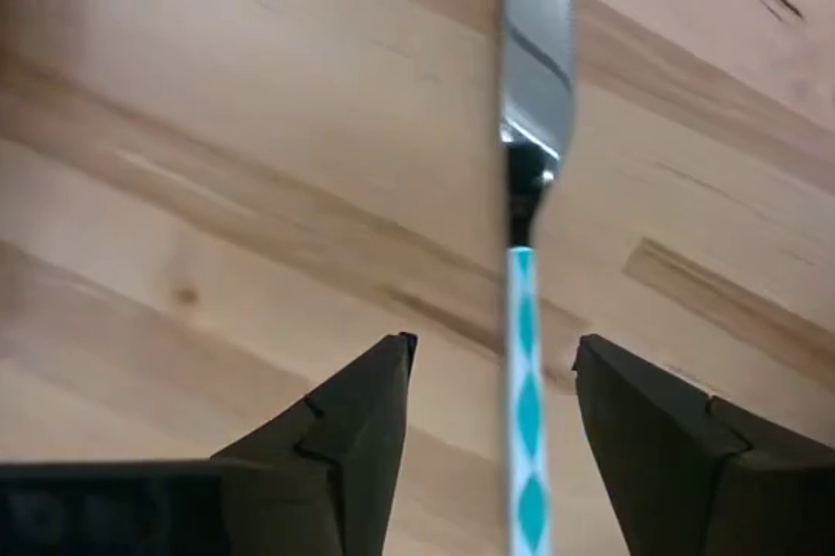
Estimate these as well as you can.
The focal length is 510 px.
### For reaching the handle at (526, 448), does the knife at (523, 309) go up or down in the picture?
Down

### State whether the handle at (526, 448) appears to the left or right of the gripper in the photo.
Right

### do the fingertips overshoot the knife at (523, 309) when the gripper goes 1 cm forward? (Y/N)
N

